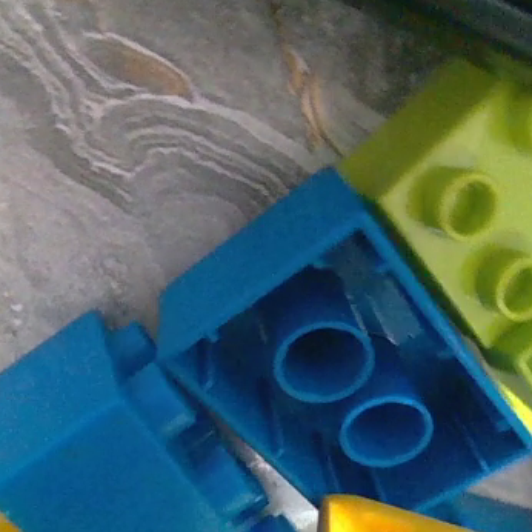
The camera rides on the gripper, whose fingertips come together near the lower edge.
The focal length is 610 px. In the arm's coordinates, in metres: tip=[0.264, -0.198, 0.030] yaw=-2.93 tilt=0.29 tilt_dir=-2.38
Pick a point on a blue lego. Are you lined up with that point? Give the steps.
Blue lego: pixel (351, 348)
Going straight down, the gripper lands at: (194, 529)
Gap right in the image ≈ 0.020 m
Gap up in the image ≈ 0.031 m
Image right, in the arm's axes = (cos(yaw), sin(yaw)) = (cos(-2.93), sin(-2.93)) = (-0.978, -0.210)
Image up, in the arm's axes = (-sin(yaw), cos(yaw)) = (0.210, -0.978)
Move = gap right · image right + gap up · image up = 0.020 · (-0.978, -0.210) + 0.031 · (0.210, -0.978) = (-0.013, -0.035) m
Target = tip + move = (0.264, -0.198) + (-0.013, -0.035) = (0.251, -0.233) m
Distance to move = √((-0.013)² + (-0.035)²) = 0.037 m
Lined up (within 0.02 m)? 0.037 ≥ 0.02, so no
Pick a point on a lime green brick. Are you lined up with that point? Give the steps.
Lime green brick: pixel (505, 189)
Going straight down, the gripper lands at: (194, 529)
Gap right in the image ≈ 0.044 m
Gap up in the image ≈ 0.051 m
Image right, in the arm's axes = (cos(yaw), sin(yaw)) = (cos(-2.93), sin(-2.93)) = (-0.978, -0.210)
Image up, in the arm's axes = (-sin(yaw), cos(yaw)) = (0.210, -0.978)
Move = gap right · image right + gap up · image up = 0.044 · (-0.978, -0.210) + 0.051 · (0.210, -0.978) = (-0.032, -0.059) m
Target = tip + move = (0.264, -0.198) + (-0.032, -0.059) = (0.232, -0.257) m
Distance to move = √((-0.032)² + (-0.059)²) = 0.067 m
Lined up (within 0.02 m)? 0.067 ≥ 0.02, so no
